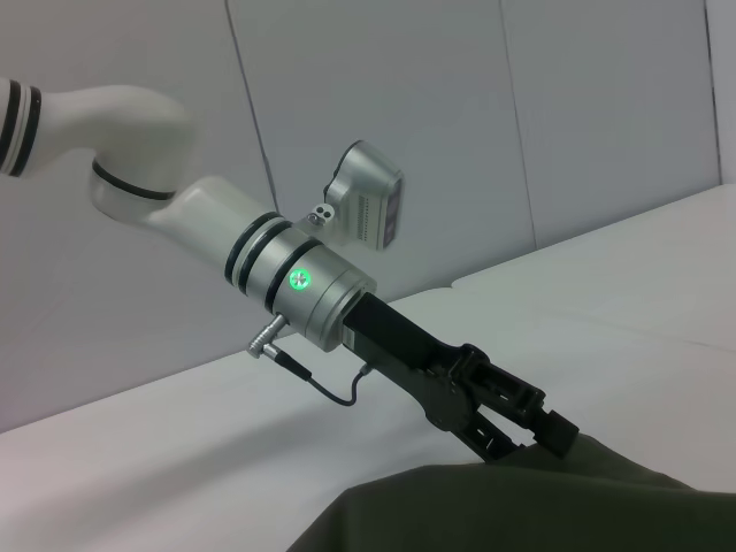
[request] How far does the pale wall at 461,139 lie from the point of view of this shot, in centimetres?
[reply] 101
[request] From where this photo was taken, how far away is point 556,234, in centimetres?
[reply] 111
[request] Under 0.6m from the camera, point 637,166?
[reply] No.
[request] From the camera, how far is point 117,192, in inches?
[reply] 19
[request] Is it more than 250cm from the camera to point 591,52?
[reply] No.
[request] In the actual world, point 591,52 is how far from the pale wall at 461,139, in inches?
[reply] 11
